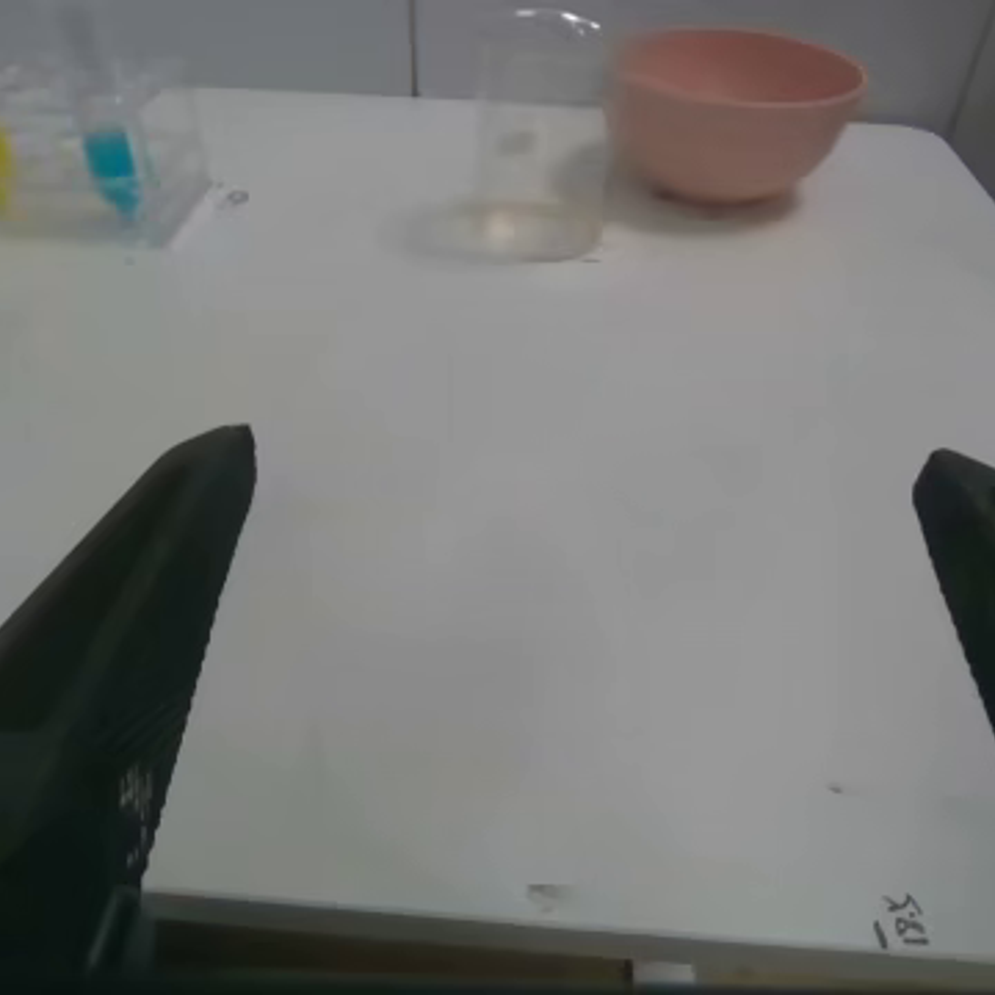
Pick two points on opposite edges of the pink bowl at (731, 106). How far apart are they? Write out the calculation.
True size ~ 12.5 cm
Edges: (613, 97), (839, 135)
Size in the image = sqrt((839 - 613)**2 + (135 - 97)**2) = 229 px
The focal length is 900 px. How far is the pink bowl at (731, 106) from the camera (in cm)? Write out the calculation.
Distance = focal length * true size / size in the image = 900 * 12.5 / 229 = 49.1 cm
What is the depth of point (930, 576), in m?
0.318
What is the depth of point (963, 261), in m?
0.497
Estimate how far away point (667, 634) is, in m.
0.295
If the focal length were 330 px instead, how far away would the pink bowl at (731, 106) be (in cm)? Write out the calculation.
Distance = focal length * true size / size in the image = 330 * 12.5 / 229 = 18.0 cm
